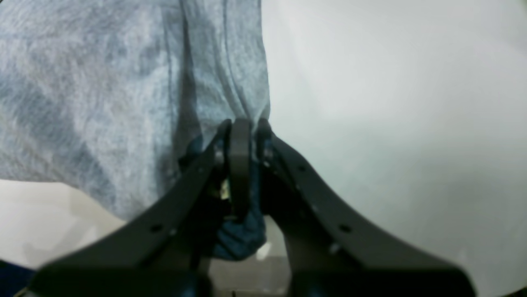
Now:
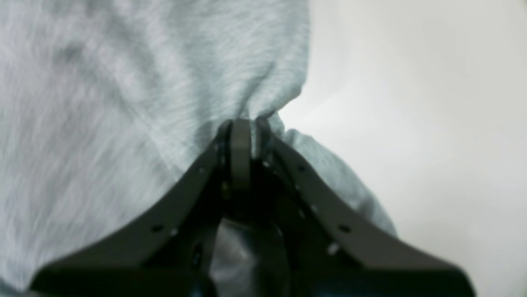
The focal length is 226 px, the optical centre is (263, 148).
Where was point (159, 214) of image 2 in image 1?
on the gripper
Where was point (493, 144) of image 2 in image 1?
out of view
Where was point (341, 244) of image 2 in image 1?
on the gripper
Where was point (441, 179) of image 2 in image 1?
out of view
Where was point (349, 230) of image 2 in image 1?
on the gripper
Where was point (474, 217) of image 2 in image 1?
out of view
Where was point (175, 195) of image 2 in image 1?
on the gripper
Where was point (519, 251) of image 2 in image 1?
out of view
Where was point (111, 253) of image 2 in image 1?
on the gripper
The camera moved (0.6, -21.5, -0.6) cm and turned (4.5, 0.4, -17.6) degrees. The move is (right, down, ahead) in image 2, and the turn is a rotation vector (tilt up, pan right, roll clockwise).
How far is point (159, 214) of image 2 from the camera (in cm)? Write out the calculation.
In image 1: it moves with the camera, so can't triangulate
Estimated depth ~ 6.3 cm
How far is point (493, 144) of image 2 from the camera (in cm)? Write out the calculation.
In image 1: out of view, so can't triangulate
Estimated depth ~ 10.7 cm
